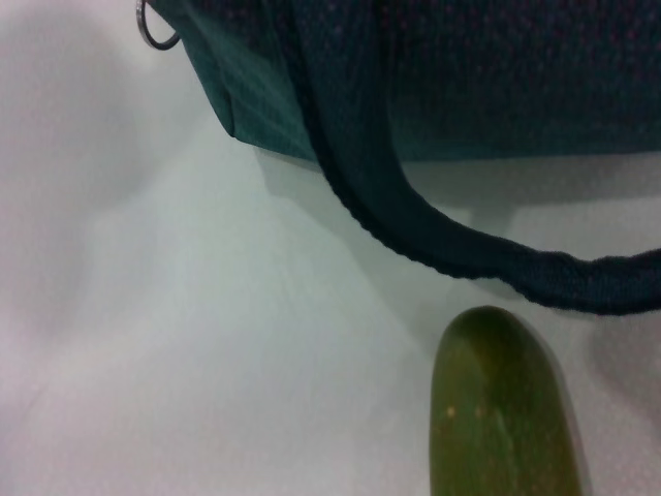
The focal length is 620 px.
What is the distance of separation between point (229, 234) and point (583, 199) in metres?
0.145

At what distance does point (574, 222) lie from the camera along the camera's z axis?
0.244m

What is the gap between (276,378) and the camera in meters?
0.244

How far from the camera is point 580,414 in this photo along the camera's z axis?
0.223 m

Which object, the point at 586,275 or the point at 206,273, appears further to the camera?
the point at 206,273

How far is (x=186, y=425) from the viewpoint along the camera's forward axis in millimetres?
242

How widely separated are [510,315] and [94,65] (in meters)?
0.236

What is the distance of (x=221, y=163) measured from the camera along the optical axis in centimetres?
28.3

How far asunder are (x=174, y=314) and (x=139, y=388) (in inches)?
1.24

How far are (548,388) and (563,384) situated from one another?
37 mm

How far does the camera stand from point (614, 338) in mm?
230

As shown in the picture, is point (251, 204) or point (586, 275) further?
point (251, 204)

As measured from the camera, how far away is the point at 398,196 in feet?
0.474

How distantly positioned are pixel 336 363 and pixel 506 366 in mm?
73

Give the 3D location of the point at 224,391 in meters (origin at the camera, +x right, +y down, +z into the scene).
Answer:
(-0.044, 0.055, 0.245)

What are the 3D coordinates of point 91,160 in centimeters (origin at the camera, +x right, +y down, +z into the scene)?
(-11.4, -4.1, 29.2)

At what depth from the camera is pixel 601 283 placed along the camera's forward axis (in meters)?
0.159

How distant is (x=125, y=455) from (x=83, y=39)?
0.210 metres

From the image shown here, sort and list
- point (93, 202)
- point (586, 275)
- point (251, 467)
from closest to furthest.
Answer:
point (586, 275)
point (251, 467)
point (93, 202)

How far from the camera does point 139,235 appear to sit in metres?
0.275

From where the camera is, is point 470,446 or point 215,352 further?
point 215,352

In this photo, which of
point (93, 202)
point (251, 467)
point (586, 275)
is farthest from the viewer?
point (93, 202)

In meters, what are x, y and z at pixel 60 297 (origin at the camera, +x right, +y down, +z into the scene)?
(-0.118, 0.020, 0.269)
